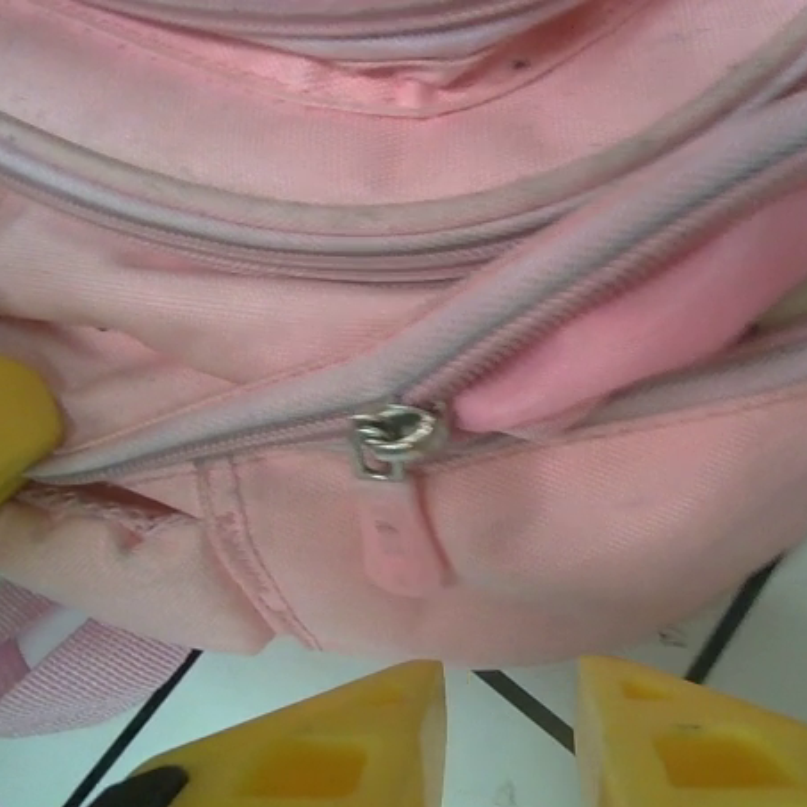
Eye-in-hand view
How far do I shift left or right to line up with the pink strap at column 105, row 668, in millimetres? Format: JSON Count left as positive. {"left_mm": 97}
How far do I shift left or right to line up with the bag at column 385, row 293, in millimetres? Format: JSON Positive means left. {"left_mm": 19}
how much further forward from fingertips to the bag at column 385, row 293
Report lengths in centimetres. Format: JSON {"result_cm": 3.6}
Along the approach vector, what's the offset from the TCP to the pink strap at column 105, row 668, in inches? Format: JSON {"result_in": 2.3}
